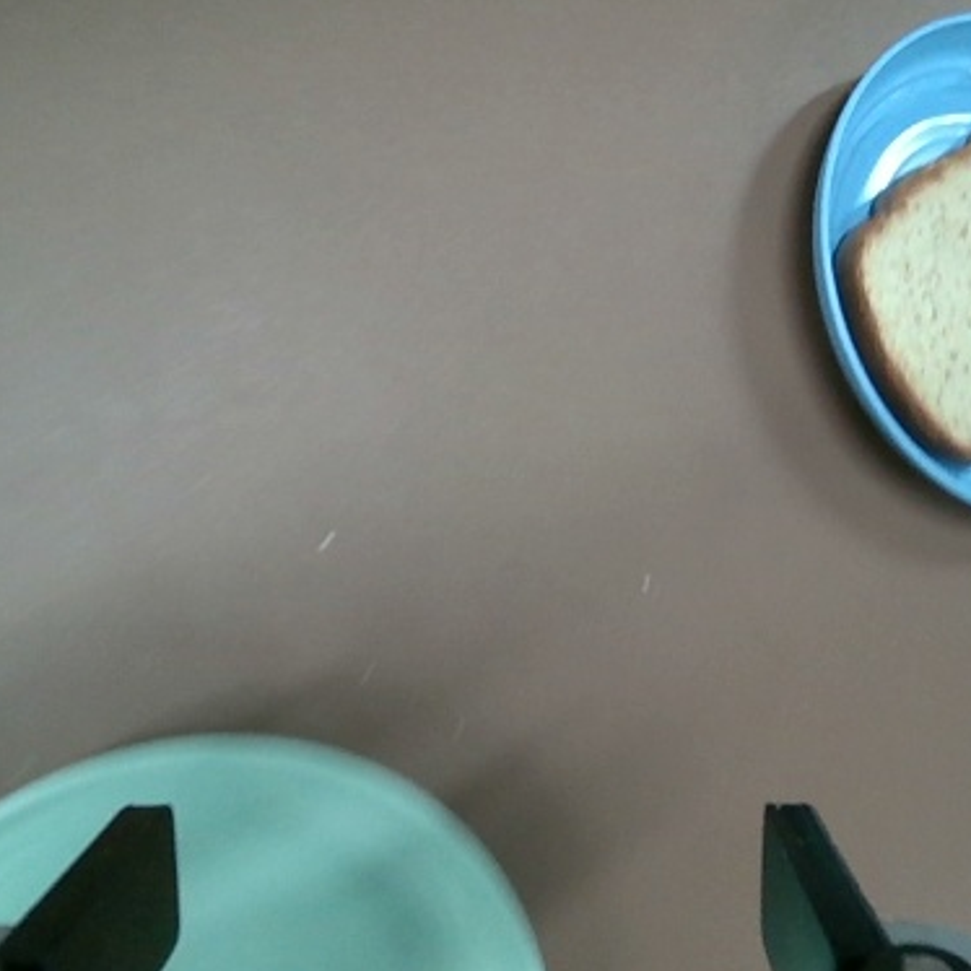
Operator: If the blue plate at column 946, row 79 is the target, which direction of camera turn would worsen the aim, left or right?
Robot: left
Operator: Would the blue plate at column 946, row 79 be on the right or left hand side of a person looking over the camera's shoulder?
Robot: right
